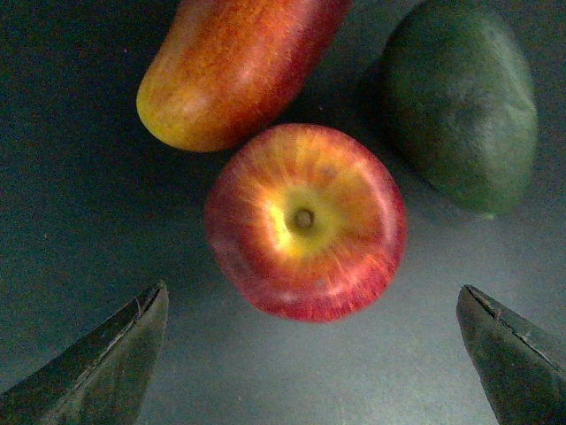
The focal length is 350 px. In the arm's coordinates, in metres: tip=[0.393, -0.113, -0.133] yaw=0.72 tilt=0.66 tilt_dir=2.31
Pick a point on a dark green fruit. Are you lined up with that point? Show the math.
Dark green fruit: pixel (461, 101)
Where the gripper would land if it went straight down: (308, 292)
Gap right in the picture ≈ 0.059 m
Gap up in the picture ≈ 0.072 m
Picture right, in the arm's axes = (cos(yaw), sin(yaw)) = (cos(0.72), sin(0.72)) = (0.752, 0.659)
Picture up, in the arm's axes = (-sin(yaw), cos(yaw)) = (-0.659, 0.752)
Move = gap right × picture right + gap up × picture up = 0.059 × (0.752, 0.659) + 0.072 × (-0.659, 0.752) = (-0.003, 0.093) m
Target = tip + move = (0.393, -0.113) + (-0.003, 0.093) = (0.390, -0.020) m
Length of the move = √((-0.003)² + 0.093²) = 0.093 m
Lined up (within 0.02 m)? 0.093 ≥ 0.02, so no
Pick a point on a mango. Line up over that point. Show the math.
Mango: pixel (235, 67)
Where the gripper would land if it went straight down: (308, 292)
Gap right in the picture ≈ -0.027 m
Gap up in the picture ≈ 0.080 m
Picture right, in the arm's axes = (cos(yaw), sin(yaw)) = (cos(0.72), sin(0.72)) = (0.752, 0.659)
Picture up, in the arm's axes = (-sin(yaw), cos(yaw)) = (-0.659, 0.752)
Move = gap right × picture right + gap up × picture up = -0.027 × (0.752, 0.659) + 0.080 × (-0.659, 0.752) = (-0.073, 0.042) m
Target = tip + move = (0.393, -0.113) + (-0.073, 0.042) = (0.320, -0.071) m
Length of the move = √((-0.073)² + 0.042²) = 0.084 m
Lined up already (within 0.02 m)? 0.084 ≥ 0.02, so no
